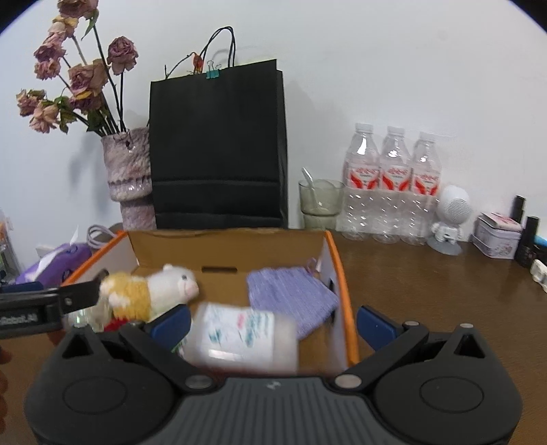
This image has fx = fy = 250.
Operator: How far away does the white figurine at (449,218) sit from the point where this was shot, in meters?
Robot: Around 0.41 m.
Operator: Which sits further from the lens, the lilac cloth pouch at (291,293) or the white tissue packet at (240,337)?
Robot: The lilac cloth pouch lies farther out.
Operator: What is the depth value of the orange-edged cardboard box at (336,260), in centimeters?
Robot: The orange-edged cardboard box at (336,260) sits about 28 cm away.
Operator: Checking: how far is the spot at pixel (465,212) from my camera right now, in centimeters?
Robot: Maybe 39 cm.
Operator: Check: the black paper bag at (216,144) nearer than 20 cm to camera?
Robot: nope
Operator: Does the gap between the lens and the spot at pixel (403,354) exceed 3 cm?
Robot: yep
